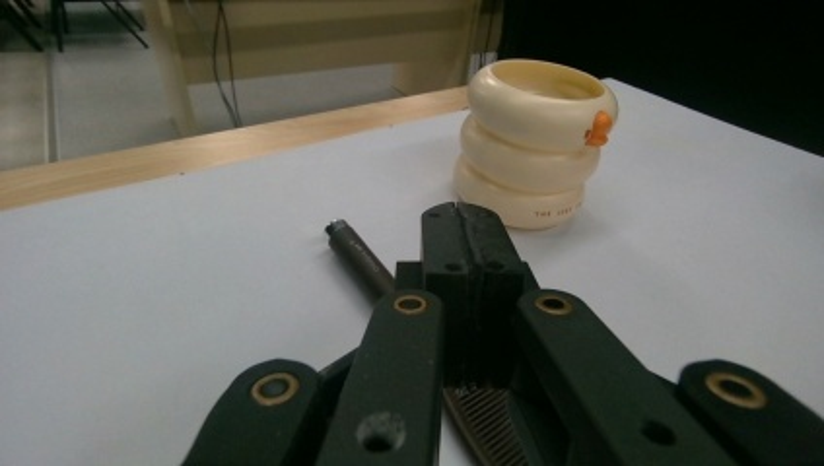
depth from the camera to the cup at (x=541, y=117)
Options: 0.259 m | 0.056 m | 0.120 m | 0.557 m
0.259 m
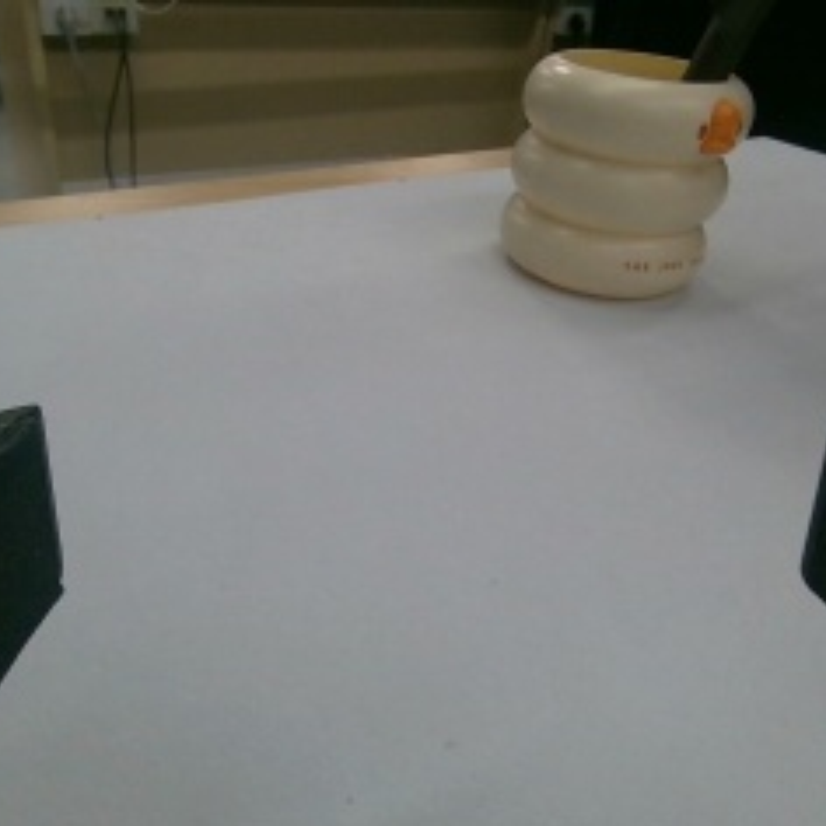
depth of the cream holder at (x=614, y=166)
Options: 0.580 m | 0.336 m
0.336 m
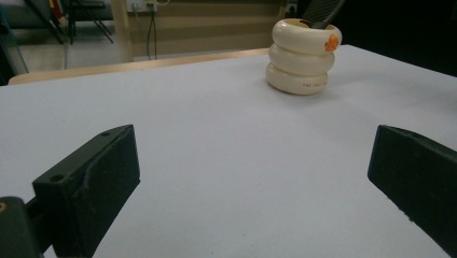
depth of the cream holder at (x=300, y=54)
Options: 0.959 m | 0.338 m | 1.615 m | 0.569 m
0.338 m
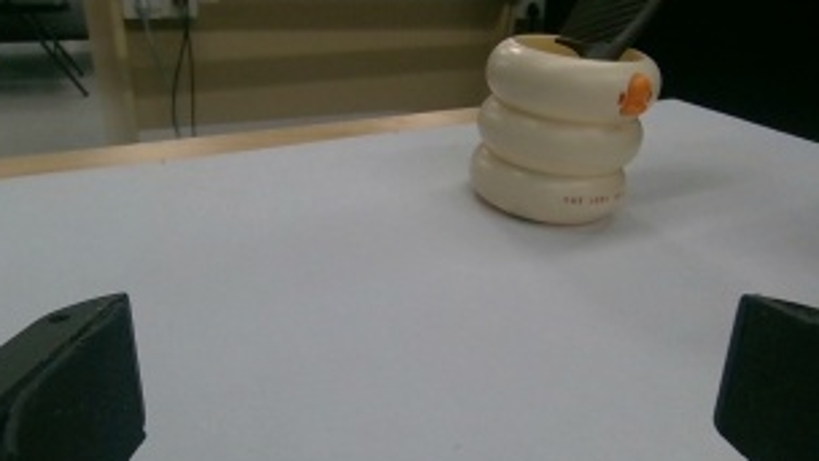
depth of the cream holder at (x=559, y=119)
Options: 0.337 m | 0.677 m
0.337 m
